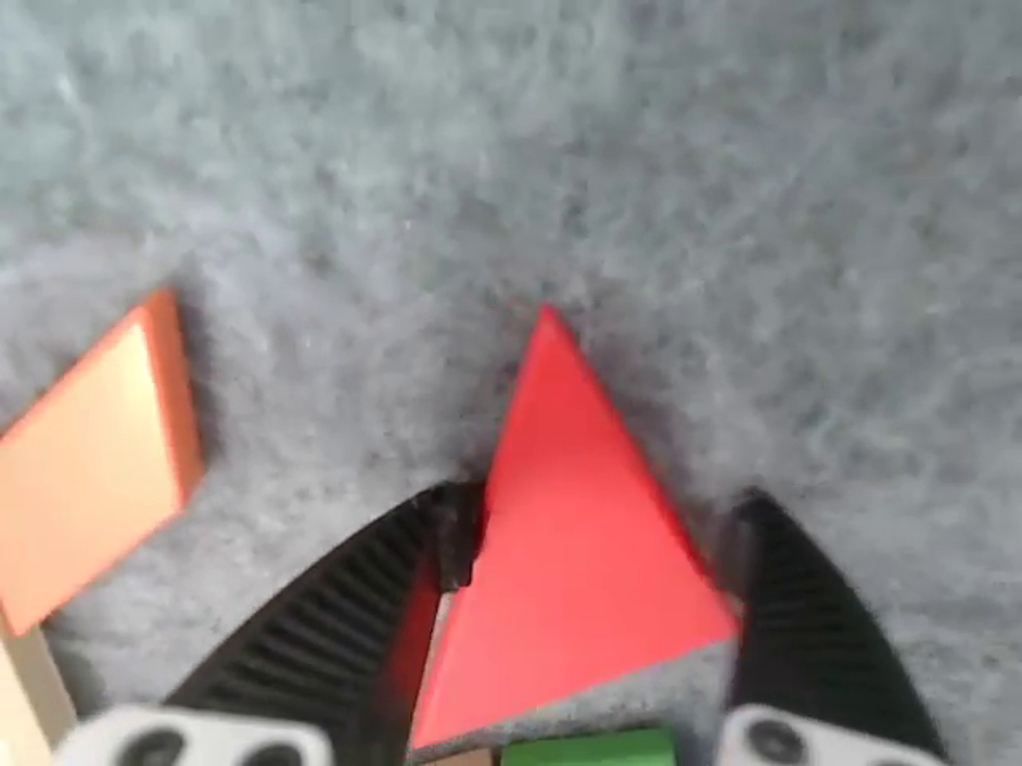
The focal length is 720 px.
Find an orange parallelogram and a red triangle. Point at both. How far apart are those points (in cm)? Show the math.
Orange parallelogram: pixel (101, 463), depth ~ 11.1 cm
Red triangle: pixel (591, 591), depth ~ 12.1 cm
Gap in the image plane ~ 7.9 cm
Depth gap = 12.1 - 11.1 = 1.0 cm
Distance = sqrt(gap in the image plane**2 + depth gap**2) = sqrt(7.9**2 + 1.0**2) = 8.0 cm
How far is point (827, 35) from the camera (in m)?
0.087
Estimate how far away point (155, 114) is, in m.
0.094
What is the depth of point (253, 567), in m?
0.133
